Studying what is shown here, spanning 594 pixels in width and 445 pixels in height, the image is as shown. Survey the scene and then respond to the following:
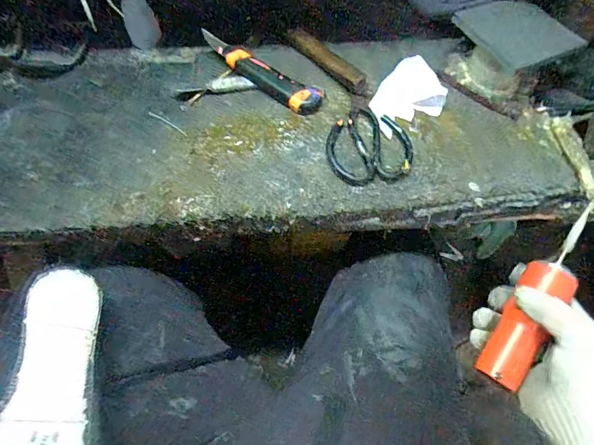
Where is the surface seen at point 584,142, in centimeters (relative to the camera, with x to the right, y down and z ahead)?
(39.1, -10.9, 52.0)

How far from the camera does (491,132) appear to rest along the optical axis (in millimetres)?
493

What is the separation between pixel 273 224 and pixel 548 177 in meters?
0.33

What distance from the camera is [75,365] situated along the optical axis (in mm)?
379

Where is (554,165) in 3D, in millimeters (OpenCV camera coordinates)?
(312, -69, 466)

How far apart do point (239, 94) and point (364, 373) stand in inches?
14.82

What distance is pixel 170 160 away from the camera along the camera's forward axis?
0.49 meters

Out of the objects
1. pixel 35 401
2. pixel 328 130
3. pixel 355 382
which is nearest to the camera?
pixel 35 401

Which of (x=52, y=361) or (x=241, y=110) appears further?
(x=241, y=110)

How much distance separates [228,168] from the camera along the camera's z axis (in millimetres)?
477

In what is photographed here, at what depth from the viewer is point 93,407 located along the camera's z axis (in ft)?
1.22

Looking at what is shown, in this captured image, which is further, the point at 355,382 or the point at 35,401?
the point at 355,382

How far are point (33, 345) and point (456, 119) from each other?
0.52 meters

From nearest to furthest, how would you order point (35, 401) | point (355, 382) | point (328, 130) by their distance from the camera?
point (35, 401) < point (355, 382) < point (328, 130)

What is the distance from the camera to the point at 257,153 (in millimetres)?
482

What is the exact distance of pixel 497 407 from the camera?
0.41 meters

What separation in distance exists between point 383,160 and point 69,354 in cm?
38.3

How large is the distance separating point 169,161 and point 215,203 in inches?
3.20

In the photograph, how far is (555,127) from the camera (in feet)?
1.62

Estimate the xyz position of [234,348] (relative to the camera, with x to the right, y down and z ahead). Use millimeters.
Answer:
(-77, 154, 491)

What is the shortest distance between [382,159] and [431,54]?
0.19 metres

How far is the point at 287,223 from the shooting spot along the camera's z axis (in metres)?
0.47

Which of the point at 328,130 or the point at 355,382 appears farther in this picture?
the point at 328,130
